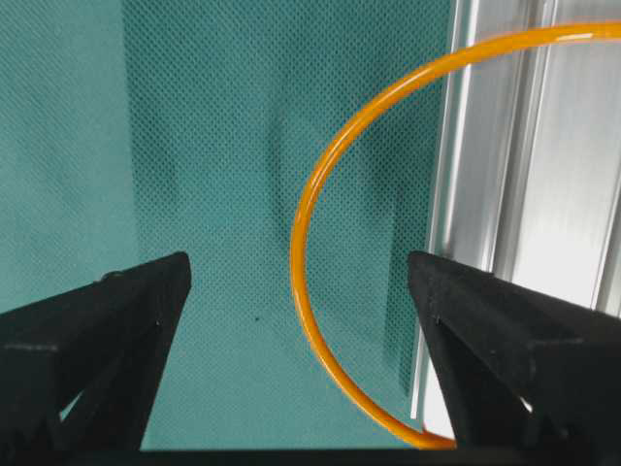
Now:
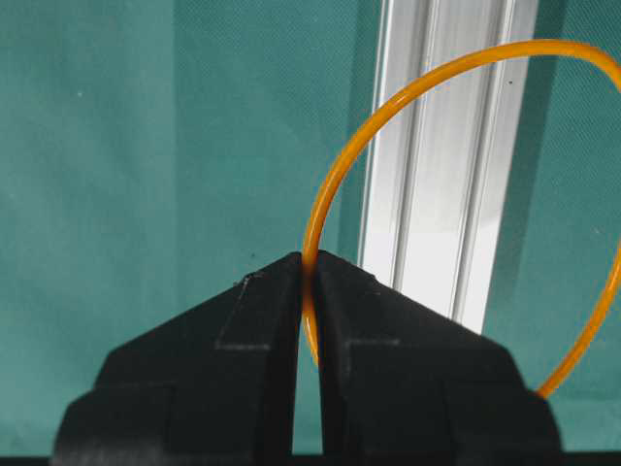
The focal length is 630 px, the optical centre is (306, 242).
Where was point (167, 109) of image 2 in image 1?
[124, 102]
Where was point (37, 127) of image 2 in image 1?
out of view
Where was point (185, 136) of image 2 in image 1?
[153, 144]
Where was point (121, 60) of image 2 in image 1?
[52, 27]
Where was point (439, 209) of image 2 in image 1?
[559, 260]
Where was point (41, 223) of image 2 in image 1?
out of view
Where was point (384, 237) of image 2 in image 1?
hidden
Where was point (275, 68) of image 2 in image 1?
[288, 34]
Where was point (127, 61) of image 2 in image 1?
[60, 28]
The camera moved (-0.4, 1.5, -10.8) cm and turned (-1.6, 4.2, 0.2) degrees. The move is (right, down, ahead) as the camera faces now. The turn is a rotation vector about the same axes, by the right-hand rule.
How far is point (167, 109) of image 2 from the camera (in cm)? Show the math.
Same point in image 1: (124, 102)
Lens distortion: small
With the camera's turn undone = (124, 102) rotated by (1.6, -4.2, -0.2) degrees = (71, 80)
Disparity in x = 71 - 167 = -96 px
Pixels from centre = 71 - 306 = -235 px
Depth = (focal length * move right - pixels from centre * move ahead) / disparity = (630 * (-0.4) - (-235) * (-10.8)) / (-96) = (-252 - 2538) / (-96) = -2790 / (-96) = 29.1 cm
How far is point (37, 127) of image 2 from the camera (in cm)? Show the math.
Same point in image 1: out of view, so can't triangulate
Depth by eye ~ 29.3 cm
